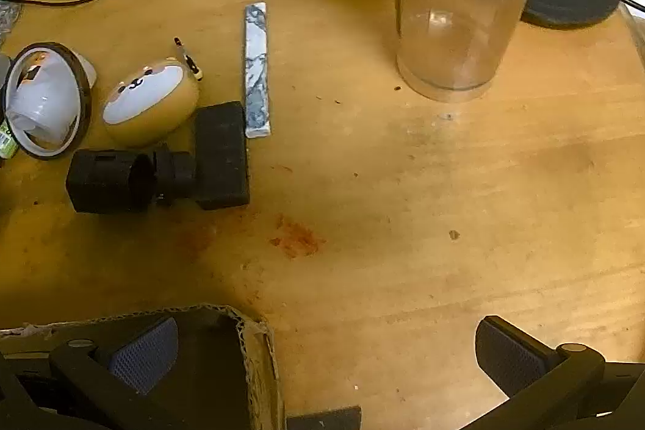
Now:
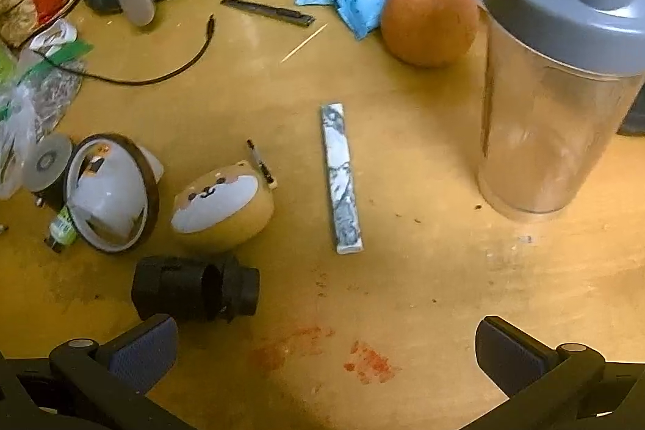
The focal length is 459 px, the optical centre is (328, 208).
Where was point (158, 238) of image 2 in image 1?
[91, 137]
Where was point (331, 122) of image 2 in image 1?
[253, 18]
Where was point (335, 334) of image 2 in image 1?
[260, 211]
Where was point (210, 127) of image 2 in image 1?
[141, 34]
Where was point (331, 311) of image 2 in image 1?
[255, 190]
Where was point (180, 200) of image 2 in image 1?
[111, 96]
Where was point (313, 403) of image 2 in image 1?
[241, 280]
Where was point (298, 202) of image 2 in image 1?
[224, 93]
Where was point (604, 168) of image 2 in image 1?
[524, 55]
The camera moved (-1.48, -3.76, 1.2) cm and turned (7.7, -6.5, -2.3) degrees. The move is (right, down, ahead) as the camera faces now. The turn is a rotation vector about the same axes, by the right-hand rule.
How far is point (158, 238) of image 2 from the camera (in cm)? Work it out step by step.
In image 1: (91, 137)
Lens distortion: too large to triangulate
Depth ≈ 32.4 cm
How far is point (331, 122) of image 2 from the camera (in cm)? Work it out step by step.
In image 1: (253, 18)
Lens distortion: too large to triangulate
Depth ≈ 33.4 cm
